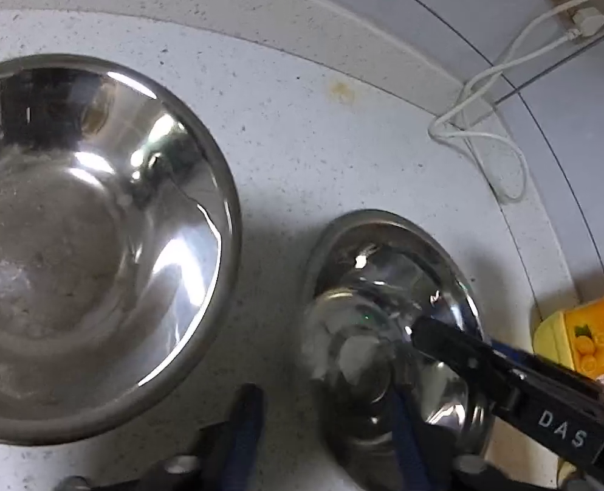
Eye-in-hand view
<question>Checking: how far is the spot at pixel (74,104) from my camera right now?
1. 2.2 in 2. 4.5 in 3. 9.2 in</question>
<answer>2</answer>
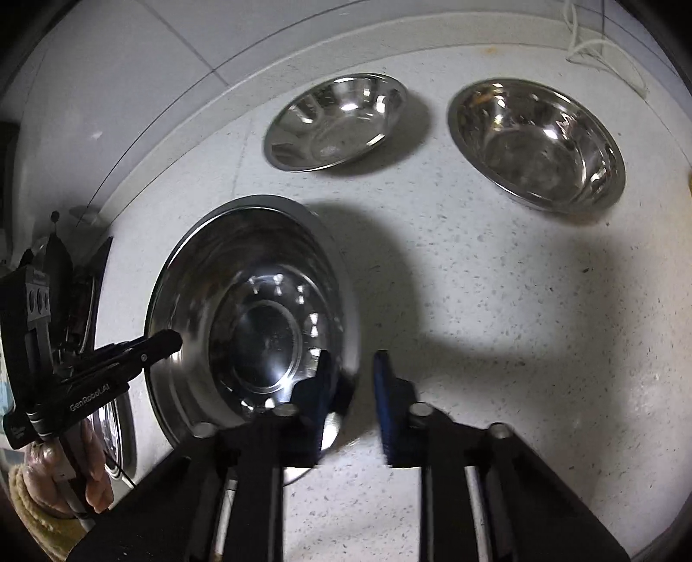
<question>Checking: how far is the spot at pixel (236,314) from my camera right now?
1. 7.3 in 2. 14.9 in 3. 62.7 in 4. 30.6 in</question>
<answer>1</answer>
